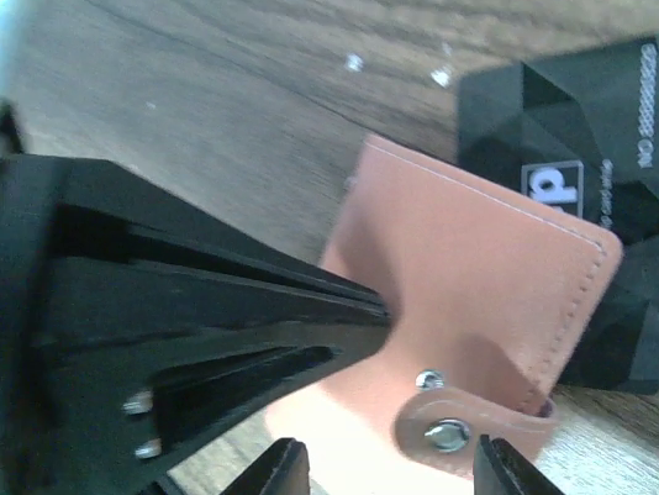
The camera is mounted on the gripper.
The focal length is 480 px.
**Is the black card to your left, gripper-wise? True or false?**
False.

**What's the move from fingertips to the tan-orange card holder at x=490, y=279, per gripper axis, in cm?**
Right: 2 cm, then up: 3 cm, then forward: 3 cm.

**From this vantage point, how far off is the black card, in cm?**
12 cm.

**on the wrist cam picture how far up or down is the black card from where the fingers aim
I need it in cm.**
Up: 6 cm.

